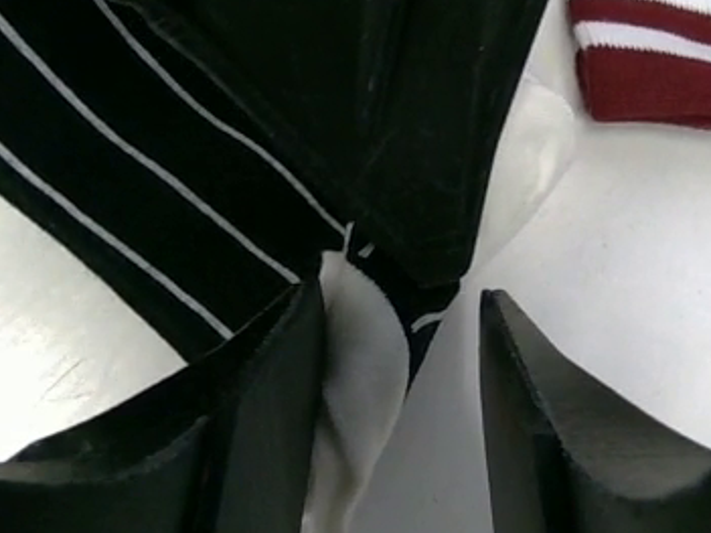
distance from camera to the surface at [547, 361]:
10.4 cm
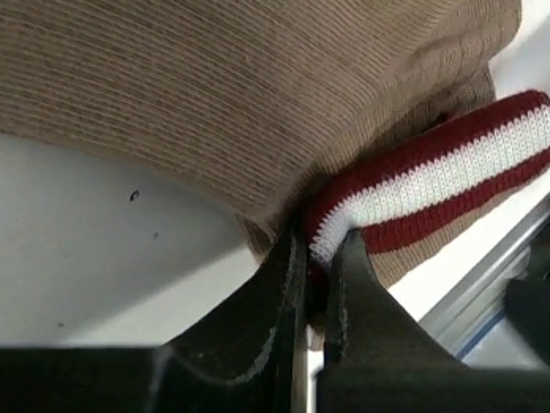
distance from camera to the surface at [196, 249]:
14.1 cm
